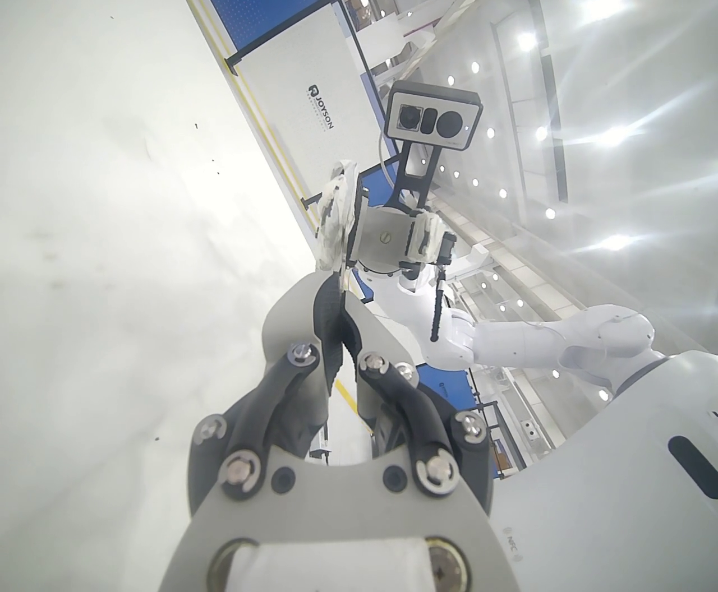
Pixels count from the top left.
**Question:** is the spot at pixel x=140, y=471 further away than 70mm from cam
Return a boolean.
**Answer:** True

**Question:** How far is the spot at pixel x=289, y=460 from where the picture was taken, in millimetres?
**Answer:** About 62mm.

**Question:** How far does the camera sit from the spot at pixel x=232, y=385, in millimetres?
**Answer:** About 253mm.

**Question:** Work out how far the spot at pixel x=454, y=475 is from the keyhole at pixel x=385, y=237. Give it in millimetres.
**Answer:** About 186mm.

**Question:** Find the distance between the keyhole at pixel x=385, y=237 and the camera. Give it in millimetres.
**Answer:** About 221mm.

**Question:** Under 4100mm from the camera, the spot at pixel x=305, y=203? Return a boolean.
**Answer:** True

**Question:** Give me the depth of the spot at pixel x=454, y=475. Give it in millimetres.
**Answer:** About 57mm.

